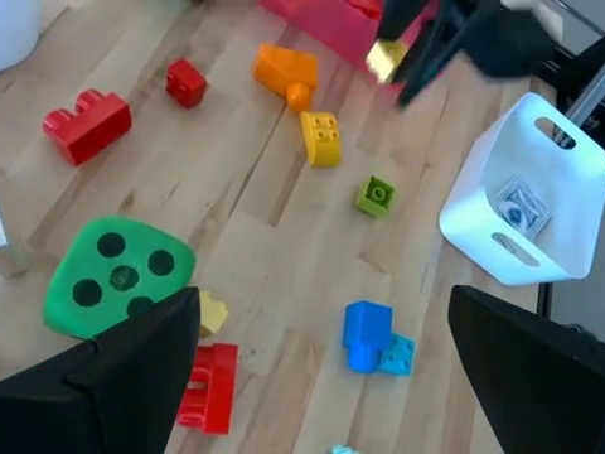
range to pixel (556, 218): 499 mm
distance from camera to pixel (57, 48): 371 mm
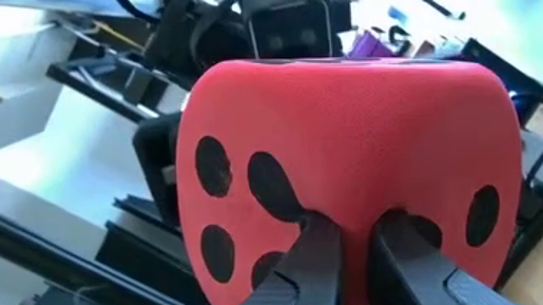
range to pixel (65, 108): 4816 mm
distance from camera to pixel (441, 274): 71 mm
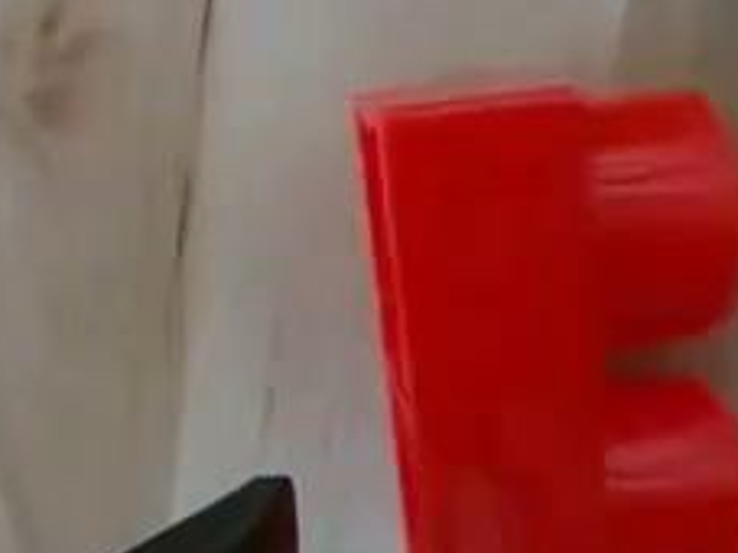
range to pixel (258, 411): 134 mm
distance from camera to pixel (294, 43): 123 mm
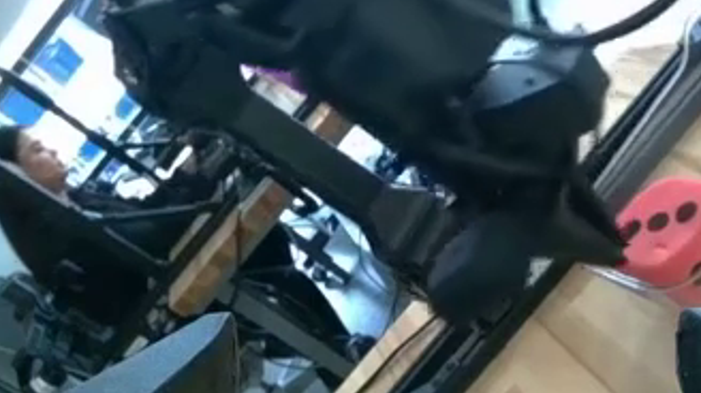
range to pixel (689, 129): 634 mm
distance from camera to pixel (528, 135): 337 mm
